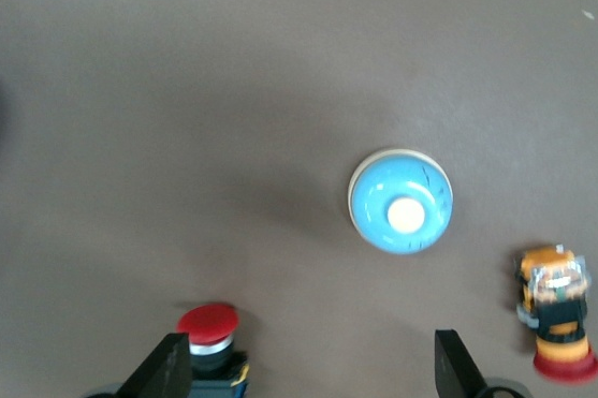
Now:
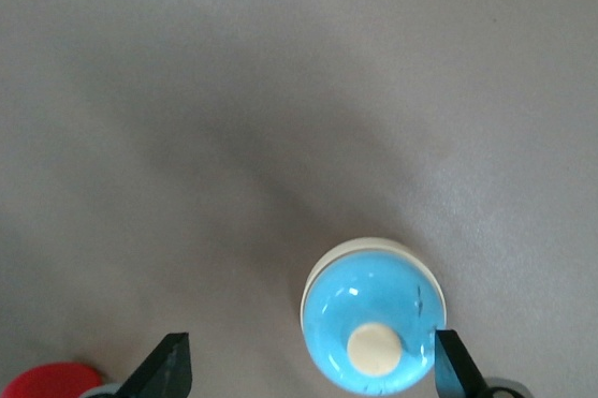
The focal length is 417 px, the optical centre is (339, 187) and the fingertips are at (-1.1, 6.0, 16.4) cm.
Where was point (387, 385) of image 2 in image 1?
[422, 236]
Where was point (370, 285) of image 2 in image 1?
[391, 178]
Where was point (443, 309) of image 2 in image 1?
[446, 178]
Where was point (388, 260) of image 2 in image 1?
[397, 158]
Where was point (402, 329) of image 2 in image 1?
[420, 197]
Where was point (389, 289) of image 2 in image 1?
[403, 175]
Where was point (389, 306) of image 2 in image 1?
[407, 185]
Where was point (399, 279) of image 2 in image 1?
[409, 167]
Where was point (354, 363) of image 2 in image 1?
[397, 229]
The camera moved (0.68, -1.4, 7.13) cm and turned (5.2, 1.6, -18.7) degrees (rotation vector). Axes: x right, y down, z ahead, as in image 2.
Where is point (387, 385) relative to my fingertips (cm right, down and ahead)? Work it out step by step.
Match in image 1: (422, 236)
Lens distortion: small
Corrected for the turn = (422, 236) rotated by (-5.2, -1.6, 18.7) degrees = (385, 297)
Disparity in y = 297 - 385 = -88 px
Pixels from centre = 297 - 187 = 110 px
Depth = (focal length × move down - pixels from centre × move ahead) / disparity = (417 × (-1.4) - 110 × 7.13) / (-88) = (-583.8 - 784.3) / (-88) = -1368.1 / (-88) = 15.5 cm
Right of the camera = (x - centre x) × depth / focal length = (387 - 339) × 15.5 / 417 = 1.8 cm
Down from the camera = (y - centre y) × depth / focal length = (385 - 187) × 15.5 / 417 = 7.4 cm
Offset = (right, down, depth) - fingertips = (1.8, 7.4, 15.5) - (-1.1, 6.0, 16.4) = (2.9, 1.4, -0.9) cm
Would closing now pinch that exact spot? maybe
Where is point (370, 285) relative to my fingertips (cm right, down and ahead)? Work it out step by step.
Match in image 1: (391, 178)
Lens distortion: small
Corrected for the turn = (391, 178) rotated by (-5.2, -1.6, 18.7) degrees = (374, 230)
Disparity in y = 230 - 285 = -55 px
Pixels from centre = 230 - 187 = 43 px
Depth = (focal length × move down - pixels from centre × move ahead) / disparity = (417 × (-1.4) - 43 × 7.13) / (-55) = (-583.8 - 306.59) / (-55) = -890.39 / (-55) = 16.2 cm
Right of the camera = (x - centre x) × depth / focal length = (370 - 339) × 16.2 / 417 = 1.2 cm
Down from the camera = (y - centre y) × depth / focal length = (285 - 187) × 16.2 / 417 = 3.8 cm
Offset = (right, down, depth) - fingertips = (1.2, 3.8, 16.2) - (-1.1, 6.0, 16.4) = (2.3, -2.2, -0.2) cm
Would closing now pinch that exact spot? no
